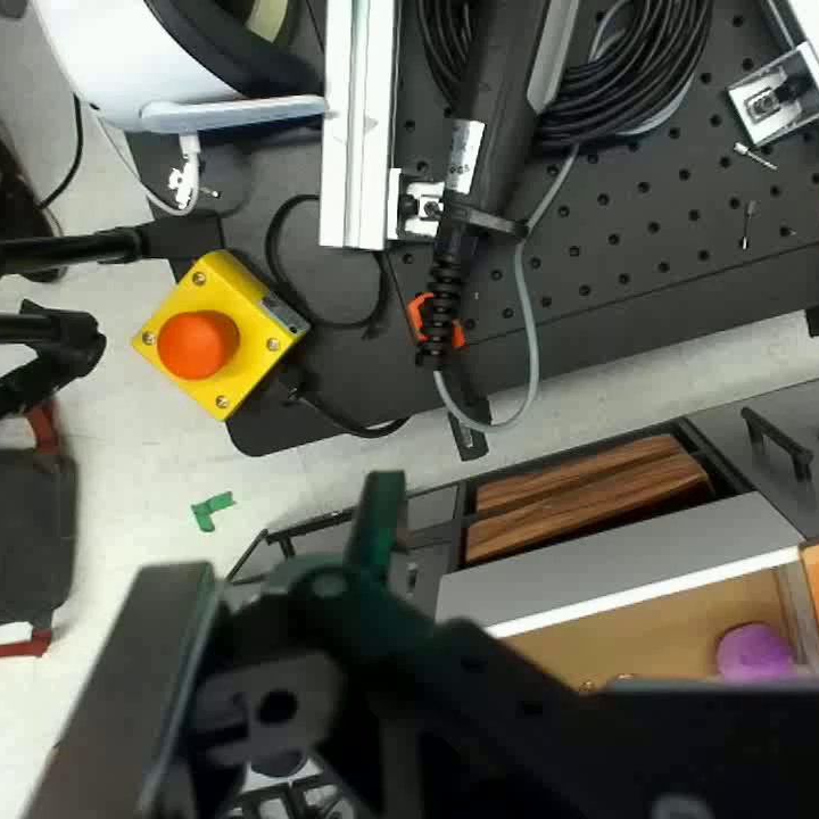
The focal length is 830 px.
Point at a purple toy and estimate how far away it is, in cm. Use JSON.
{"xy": [752, 652], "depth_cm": 82.3}
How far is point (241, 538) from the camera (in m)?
1.411
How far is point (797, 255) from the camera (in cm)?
61.9
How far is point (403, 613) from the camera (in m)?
0.109
